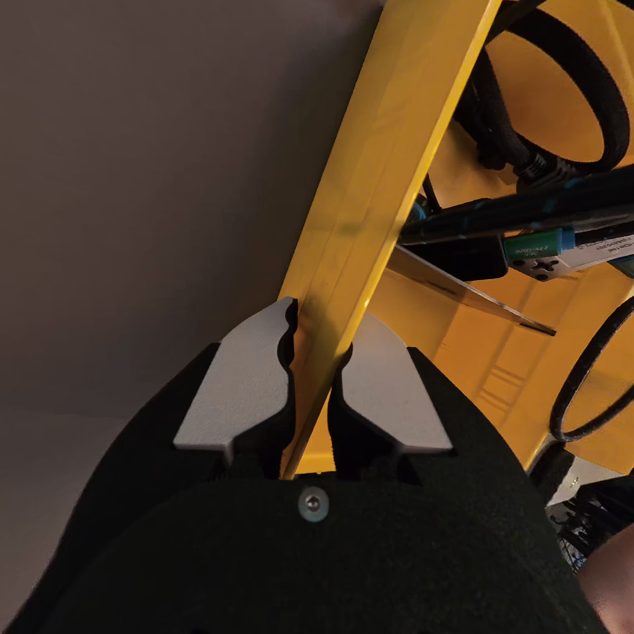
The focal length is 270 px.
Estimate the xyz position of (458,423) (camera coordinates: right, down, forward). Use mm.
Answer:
(37, 27, 69)

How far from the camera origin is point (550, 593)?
4.3 centimetres

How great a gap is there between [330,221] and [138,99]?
0.102m

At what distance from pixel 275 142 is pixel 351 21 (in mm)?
78

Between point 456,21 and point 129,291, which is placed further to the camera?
point 129,291

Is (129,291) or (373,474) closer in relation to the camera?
(373,474)

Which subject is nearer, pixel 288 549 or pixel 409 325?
pixel 288 549

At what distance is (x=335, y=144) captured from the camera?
6.09 inches

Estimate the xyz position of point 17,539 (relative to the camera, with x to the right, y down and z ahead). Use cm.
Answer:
(-17.9, 13.3, 15.9)

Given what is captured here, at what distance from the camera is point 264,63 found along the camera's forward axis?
13.7cm

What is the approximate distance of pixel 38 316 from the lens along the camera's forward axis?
13.0 cm

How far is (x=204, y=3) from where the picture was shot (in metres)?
0.120

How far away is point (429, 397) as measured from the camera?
0.075 m

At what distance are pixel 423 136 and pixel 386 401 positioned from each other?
0.083 m

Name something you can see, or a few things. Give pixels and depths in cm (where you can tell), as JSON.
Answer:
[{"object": "yellow bin", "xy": [377, 205], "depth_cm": 9.8}, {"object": "switch", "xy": [548, 261]}]

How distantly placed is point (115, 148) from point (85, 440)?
16.1 centimetres

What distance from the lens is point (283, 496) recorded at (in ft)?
0.165

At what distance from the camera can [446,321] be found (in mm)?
249
